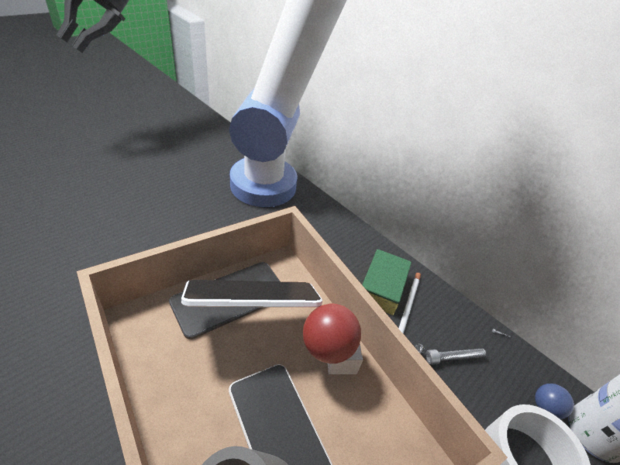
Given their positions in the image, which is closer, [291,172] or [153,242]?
[153,242]

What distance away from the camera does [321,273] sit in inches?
21.92

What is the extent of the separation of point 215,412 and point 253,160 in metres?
0.397

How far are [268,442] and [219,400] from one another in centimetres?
7.4

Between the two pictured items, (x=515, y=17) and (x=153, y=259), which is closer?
(x=153, y=259)

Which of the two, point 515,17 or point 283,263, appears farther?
point 515,17

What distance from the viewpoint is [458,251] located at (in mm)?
918

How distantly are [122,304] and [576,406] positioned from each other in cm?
58.8

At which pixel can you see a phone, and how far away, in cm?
(249, 294), 43.9 cm

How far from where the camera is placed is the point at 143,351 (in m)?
0.468

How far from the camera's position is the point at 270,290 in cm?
46.0

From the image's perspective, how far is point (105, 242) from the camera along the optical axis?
0.588m

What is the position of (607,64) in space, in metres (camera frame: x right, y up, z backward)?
(0.449, 0.253, -0.578)

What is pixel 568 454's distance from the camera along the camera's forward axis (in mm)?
412

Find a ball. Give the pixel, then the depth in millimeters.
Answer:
(332, 333), 407 millimeters

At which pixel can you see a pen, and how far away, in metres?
(409, 303), 0.565 metres

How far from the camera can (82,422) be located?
40.6cm

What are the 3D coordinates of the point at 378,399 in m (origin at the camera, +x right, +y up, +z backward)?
(0.082, -0.200, -0.460)

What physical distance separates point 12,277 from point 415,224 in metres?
0.822

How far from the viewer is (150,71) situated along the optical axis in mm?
1045
